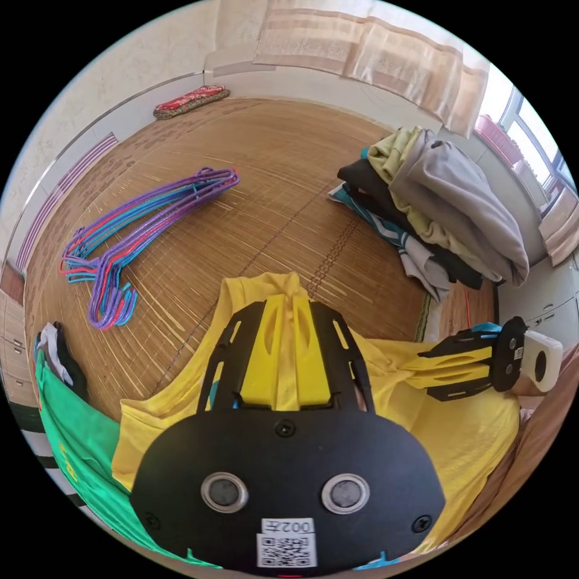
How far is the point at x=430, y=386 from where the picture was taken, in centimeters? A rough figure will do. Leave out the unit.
21
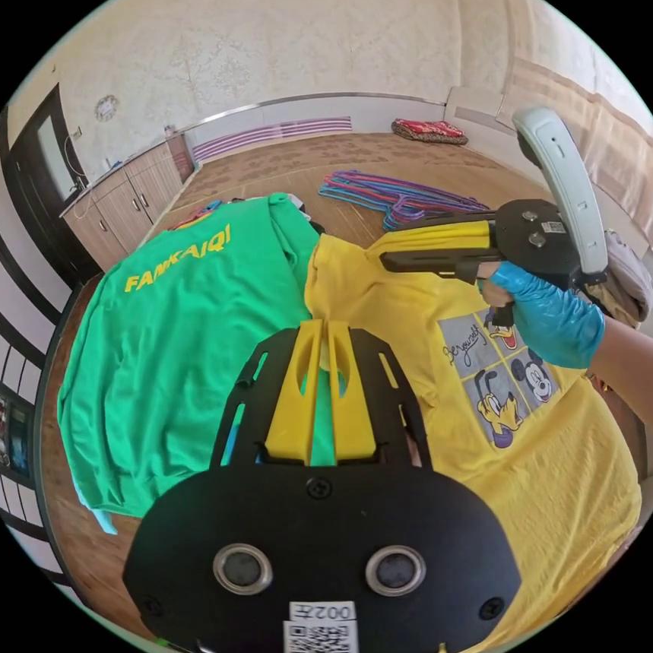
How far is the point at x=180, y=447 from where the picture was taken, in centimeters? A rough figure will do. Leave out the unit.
24
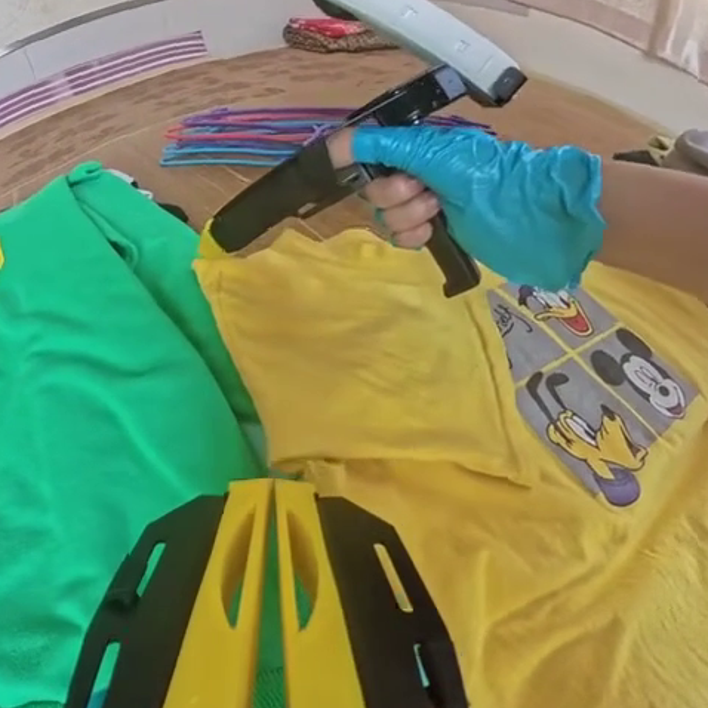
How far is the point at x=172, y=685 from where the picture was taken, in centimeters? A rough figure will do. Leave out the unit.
5
